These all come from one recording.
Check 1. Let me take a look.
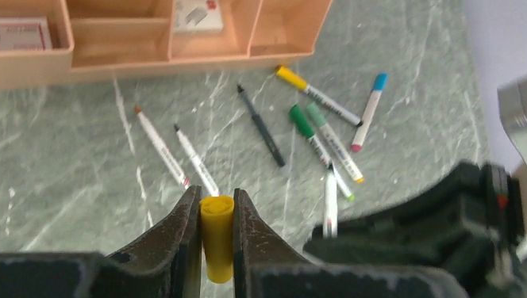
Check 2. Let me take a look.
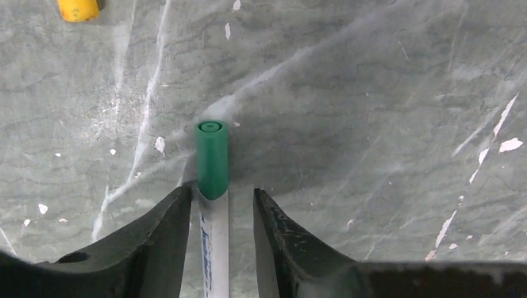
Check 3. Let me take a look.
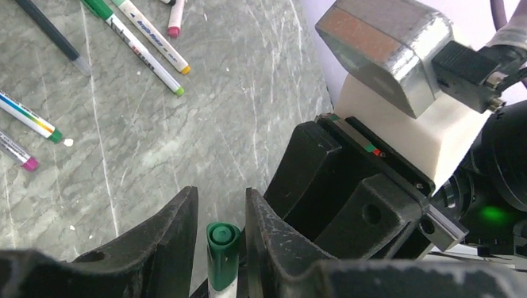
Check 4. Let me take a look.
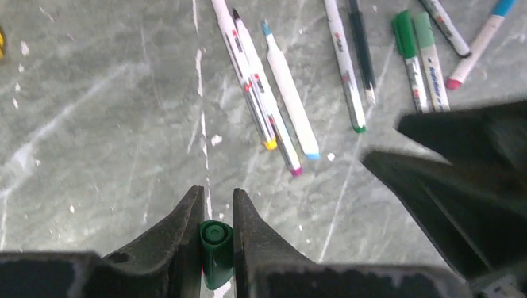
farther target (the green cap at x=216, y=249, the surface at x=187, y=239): the green cap at x=216, y=249
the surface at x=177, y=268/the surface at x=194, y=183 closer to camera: the surface at x=177, y=268
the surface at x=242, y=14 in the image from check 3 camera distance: 46.9 cm
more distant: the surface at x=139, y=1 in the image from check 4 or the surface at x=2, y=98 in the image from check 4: the surface at x=139, y=1 in the image from check 4
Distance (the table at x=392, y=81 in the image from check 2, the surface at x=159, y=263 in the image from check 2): 10.2 cm
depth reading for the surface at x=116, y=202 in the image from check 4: 21.9 cm
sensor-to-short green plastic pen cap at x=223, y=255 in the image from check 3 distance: 12.1 cm
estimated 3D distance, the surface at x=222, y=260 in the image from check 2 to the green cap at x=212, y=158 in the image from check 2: 5.8 cm
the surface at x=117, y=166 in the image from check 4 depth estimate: 21.5 cm
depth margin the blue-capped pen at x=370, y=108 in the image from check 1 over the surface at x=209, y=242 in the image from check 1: 35.7 cm
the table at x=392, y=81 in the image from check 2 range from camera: 13.1 cm
